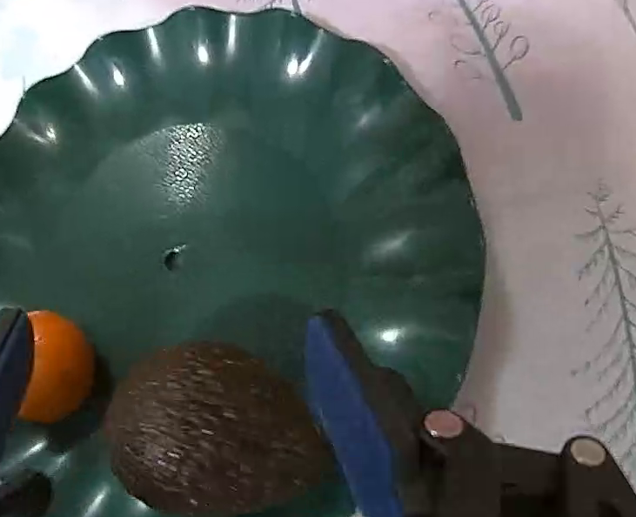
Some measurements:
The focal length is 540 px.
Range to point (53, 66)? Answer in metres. 0.265
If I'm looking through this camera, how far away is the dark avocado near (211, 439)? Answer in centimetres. 14.8
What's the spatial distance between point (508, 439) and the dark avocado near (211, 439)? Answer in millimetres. 114
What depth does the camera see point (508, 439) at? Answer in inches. 7.4
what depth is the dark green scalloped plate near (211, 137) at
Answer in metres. 0.230
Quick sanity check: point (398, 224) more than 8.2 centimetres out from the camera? yes
